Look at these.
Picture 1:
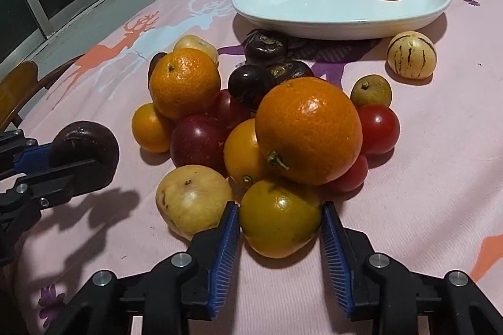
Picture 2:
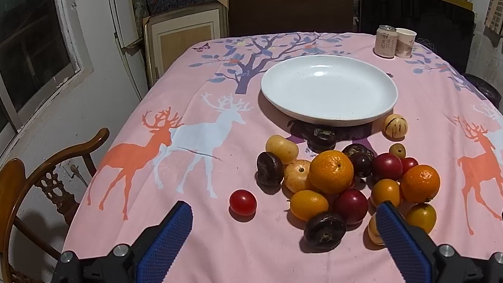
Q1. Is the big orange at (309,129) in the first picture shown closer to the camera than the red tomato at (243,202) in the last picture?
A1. Yes.

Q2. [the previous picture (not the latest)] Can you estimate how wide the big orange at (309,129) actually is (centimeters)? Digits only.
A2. 4.1

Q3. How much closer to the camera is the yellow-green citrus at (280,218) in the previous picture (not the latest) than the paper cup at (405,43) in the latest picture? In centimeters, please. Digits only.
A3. 44.9

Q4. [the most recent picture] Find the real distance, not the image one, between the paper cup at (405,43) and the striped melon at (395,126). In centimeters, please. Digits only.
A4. 41.0

